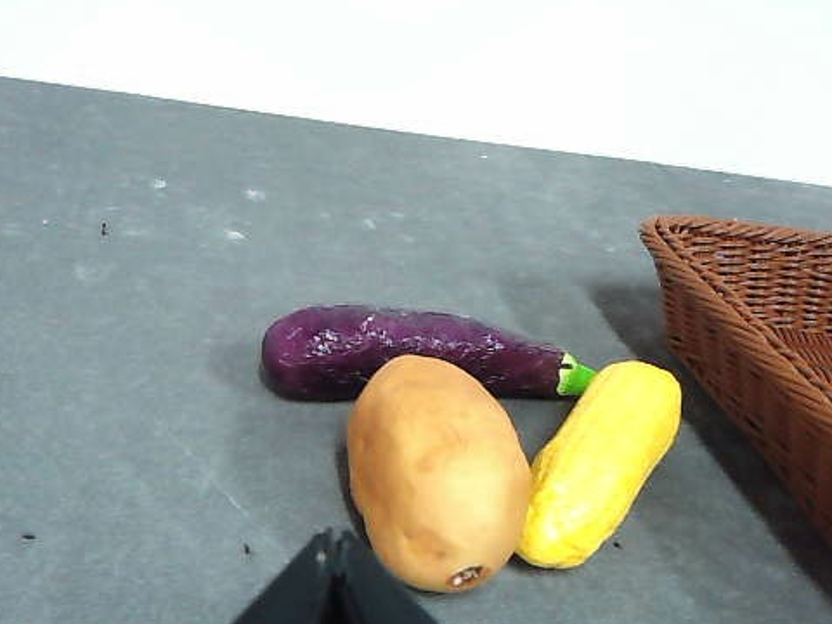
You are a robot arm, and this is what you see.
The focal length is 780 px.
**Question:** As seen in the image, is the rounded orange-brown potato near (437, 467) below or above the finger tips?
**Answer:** above

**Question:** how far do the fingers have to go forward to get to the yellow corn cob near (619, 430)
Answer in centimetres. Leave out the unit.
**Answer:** 16.8

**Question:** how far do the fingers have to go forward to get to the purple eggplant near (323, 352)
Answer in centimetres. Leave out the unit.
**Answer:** 20.4

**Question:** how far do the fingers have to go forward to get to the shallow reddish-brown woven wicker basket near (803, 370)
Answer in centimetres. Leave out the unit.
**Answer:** 19.1

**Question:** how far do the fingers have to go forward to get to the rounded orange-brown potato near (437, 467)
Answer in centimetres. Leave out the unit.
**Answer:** 10.9

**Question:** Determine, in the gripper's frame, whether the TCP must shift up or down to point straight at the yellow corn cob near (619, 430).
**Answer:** down

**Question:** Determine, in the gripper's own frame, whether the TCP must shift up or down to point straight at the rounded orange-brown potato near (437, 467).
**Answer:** down

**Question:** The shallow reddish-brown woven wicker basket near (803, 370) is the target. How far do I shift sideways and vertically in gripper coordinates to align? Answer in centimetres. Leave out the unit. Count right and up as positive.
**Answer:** 19.1, -3.1

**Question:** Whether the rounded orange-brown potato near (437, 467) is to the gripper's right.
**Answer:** yes

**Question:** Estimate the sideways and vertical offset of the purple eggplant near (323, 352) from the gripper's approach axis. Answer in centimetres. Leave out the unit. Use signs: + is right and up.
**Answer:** -0.4, -2.7

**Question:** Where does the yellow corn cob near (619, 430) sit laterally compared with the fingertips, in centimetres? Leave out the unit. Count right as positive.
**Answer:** 11.1

